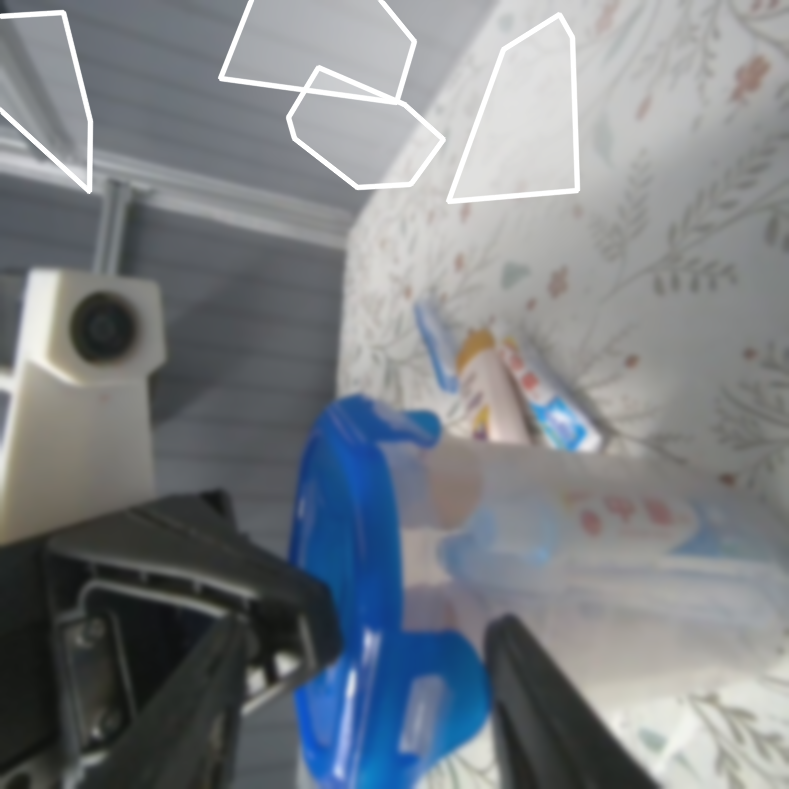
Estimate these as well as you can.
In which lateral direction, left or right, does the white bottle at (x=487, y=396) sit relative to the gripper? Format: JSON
{"estimate": "right"}
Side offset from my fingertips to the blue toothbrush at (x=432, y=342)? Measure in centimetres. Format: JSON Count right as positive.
{"right_cm": 4.7}
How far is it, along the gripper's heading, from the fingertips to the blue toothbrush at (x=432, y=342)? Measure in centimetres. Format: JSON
{"estimate_cm": 28.0}
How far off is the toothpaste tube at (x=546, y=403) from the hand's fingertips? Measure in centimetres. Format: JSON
{"estimate_cm": 17.2}
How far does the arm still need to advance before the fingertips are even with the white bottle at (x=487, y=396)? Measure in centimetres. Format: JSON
{"estimate_cm": 17.5}
